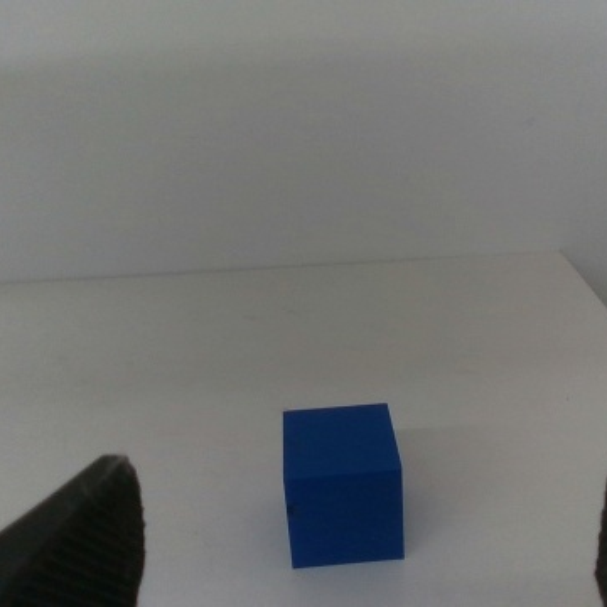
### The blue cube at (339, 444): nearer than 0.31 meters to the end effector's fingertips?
Yes

